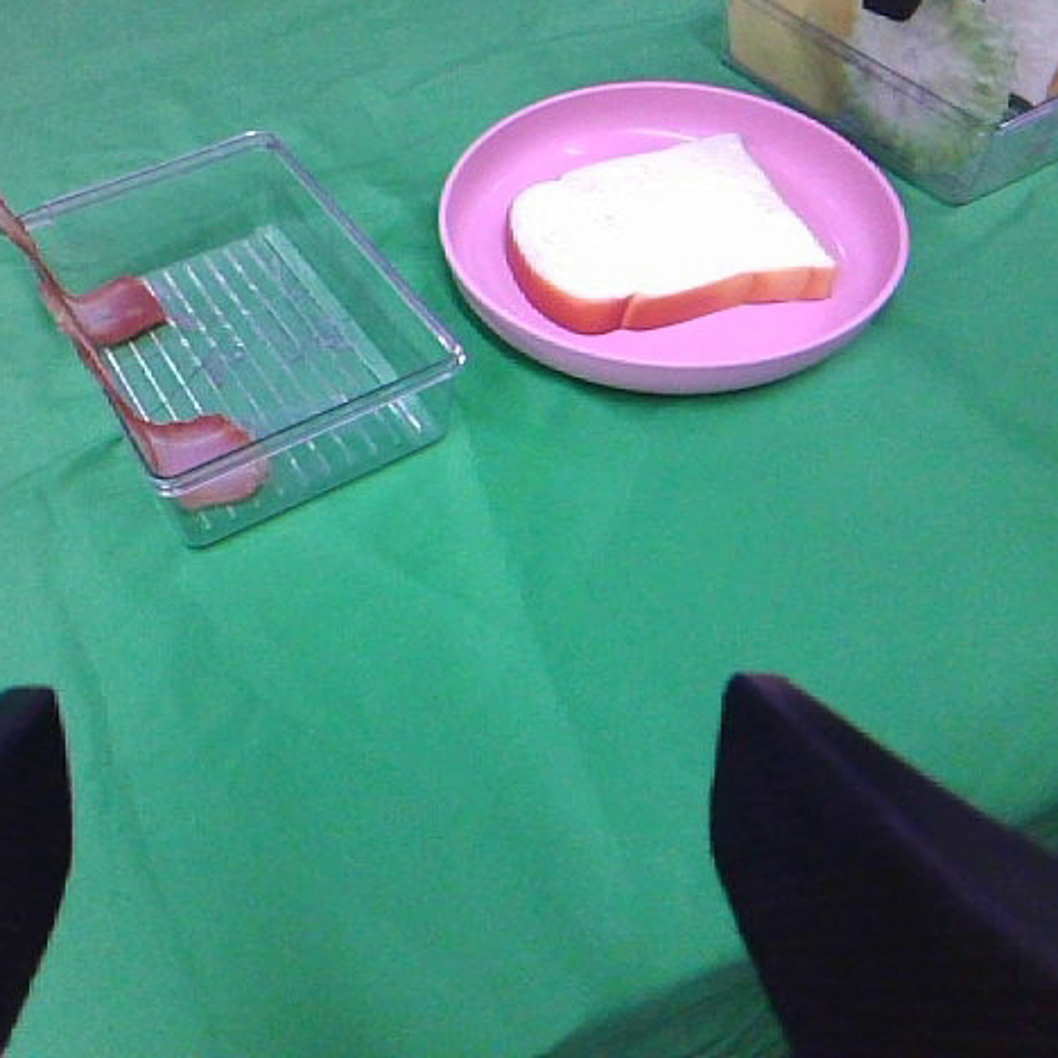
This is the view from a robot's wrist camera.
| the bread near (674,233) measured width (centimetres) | 13.2 |
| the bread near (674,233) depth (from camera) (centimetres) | 51.5 |
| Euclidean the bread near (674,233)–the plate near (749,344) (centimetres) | 6.3 |
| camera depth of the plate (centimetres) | 49.7 |
